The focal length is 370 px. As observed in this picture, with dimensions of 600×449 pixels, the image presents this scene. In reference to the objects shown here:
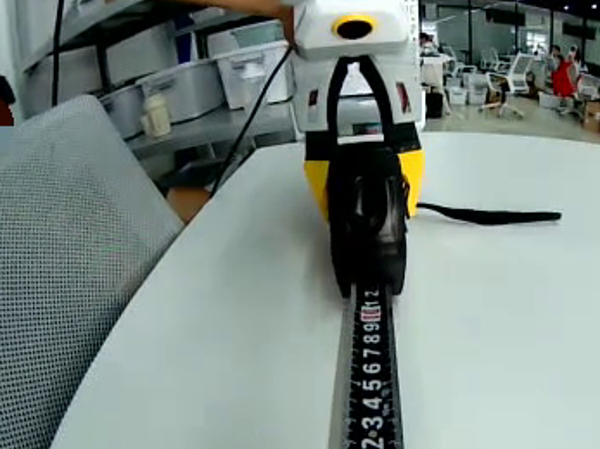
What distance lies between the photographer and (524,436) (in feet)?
0.389

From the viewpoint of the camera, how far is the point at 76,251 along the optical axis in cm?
27.8

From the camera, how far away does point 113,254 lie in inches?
12.29

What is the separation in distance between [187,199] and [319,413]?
98.4 centimetres

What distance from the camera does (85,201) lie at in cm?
30.0

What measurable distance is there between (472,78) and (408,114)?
450.3cm

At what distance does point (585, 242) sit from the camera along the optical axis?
0.239 m

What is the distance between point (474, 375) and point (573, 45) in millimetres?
6490

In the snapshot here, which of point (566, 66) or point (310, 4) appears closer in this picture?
point (310, 4)

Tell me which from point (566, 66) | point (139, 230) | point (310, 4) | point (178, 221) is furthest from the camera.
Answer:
point (566, 66)

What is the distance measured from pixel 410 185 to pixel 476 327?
0.107 metres

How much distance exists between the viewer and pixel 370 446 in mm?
113

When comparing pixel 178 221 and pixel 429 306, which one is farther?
pixel 178 221

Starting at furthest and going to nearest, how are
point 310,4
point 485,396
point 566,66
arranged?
point 566,66, point 310,4, point 485,396

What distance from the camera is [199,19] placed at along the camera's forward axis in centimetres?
213.2

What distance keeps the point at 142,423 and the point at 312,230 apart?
0.687ft

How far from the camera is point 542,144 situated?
494 millimetres

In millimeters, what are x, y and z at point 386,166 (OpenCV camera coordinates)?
(48, -34, 206)

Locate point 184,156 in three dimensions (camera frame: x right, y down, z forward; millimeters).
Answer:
(-794, -483, 2387)

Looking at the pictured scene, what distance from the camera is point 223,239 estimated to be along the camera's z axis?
0.339 m

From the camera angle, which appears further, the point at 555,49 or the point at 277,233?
the point at 555,49

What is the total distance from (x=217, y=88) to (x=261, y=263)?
1.359 metres

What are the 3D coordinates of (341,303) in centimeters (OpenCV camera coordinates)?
(2.6, 5.0, 22.7)
